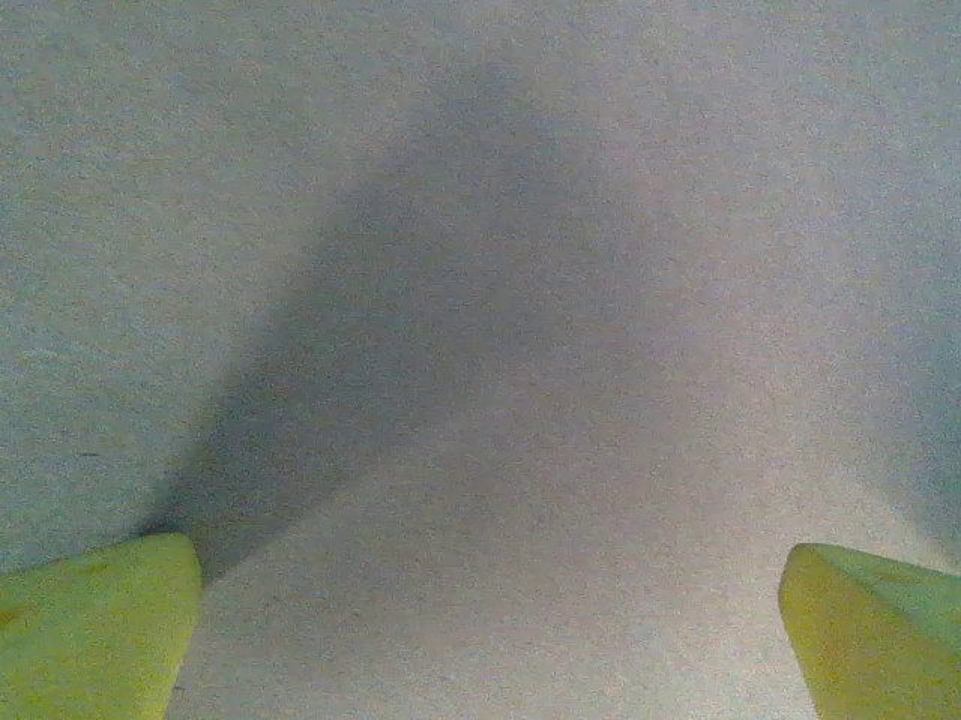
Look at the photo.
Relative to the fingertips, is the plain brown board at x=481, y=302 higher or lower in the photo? higher
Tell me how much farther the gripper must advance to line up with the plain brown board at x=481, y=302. approx. 0.057 meters
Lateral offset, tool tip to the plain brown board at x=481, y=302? 0.002 meters left
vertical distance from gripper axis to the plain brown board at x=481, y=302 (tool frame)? 0.024 meters up
